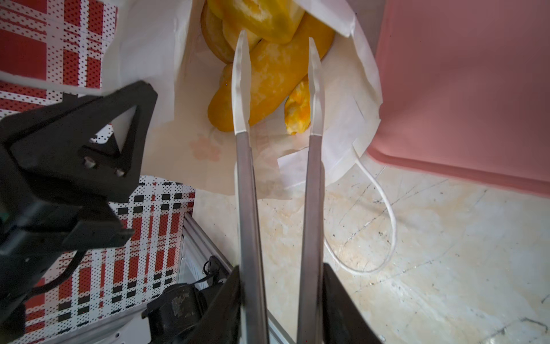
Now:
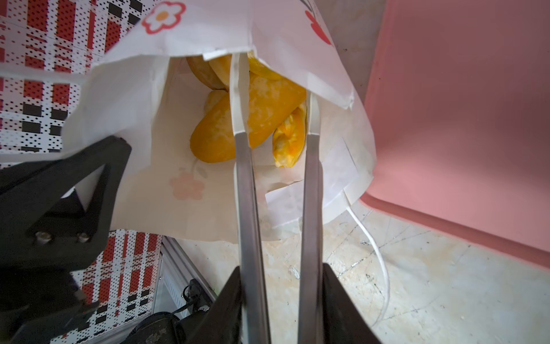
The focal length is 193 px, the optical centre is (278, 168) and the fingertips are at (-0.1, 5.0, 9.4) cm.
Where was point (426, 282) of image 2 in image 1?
[440, 233]
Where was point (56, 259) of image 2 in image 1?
[100, 184]
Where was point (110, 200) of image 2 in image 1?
[140, 142]
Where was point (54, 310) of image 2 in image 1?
[102, 219]
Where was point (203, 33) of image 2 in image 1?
out of view
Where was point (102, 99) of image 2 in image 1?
[133, 42]
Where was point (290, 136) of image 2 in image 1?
[301, 102]
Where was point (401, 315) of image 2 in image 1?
[415, 268]
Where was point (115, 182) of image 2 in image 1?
[144, 126]
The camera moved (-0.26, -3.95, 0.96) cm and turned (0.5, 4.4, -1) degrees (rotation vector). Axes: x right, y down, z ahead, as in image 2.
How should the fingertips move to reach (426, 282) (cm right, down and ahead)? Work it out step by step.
In image 1: (440, 233)
Lens distortion: small
With the camera's turn undone = (440, 233) rotated by (-0.5, -4.4, 1) degrees = (416, 234)
Parallax in y = 234 - 282 = -48 px
Pixels from centre = 234 - 168 = 66 px
Depth = (focal length · move down - pixels from centre · move ahead) / parallax = (193 · (-3.95) - 66 · 0.96) / (-48) = (-762.35 - 63.36) / (-48) = -825.71 / (-48) = 17.2 cm
Right of the camera ≈ 13.2 cm
Down from the camera ≈ 9.5 cm
From the fingertips = (right, down, depth) - fingertips = (13.2, 9.5, 17.2) - (-0.1, 5.0, 9.4) = (13.3, 4.5, 7.8) cm
Would the fingertips close on that exact spot? no
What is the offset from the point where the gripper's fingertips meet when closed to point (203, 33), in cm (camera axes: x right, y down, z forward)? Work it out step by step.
In image 1: out of view, so can't triangulate
Depth by eye ≈ 7.5 cm
Right of the camera ≈ -2.9 cm
Down from the camera ≈ -4.9 cm
From the fingertips = (right, down, depth) - fingertips = (-2.9, -4.9, 7.5) - (-0.1, 5.0, 9.4) = (-2.8, -9.9, -1.9) cm
Would the fingertips close on that exact spot? no
